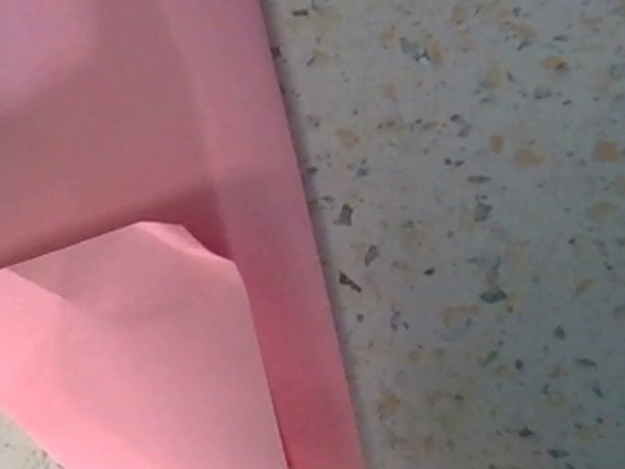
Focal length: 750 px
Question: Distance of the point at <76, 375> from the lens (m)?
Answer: From the viewpoint of this photo, the point at <76, 375> is 0.134 m away.

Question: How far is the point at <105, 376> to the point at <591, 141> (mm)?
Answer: The distance from the point at <105, 376> to the point at <591, 141> is 87 mm.

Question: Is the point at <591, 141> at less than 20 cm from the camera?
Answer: yes

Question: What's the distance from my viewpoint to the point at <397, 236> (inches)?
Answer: The point at <397, 236> appears at a camera distance of 4.4 in.

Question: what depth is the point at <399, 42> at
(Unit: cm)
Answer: The camera is separated from the point at <399, 42> by 11.2 cm.

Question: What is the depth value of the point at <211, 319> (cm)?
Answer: Seen from the camera, the point at <211, 319> lies at a depth of 12.2 cm.

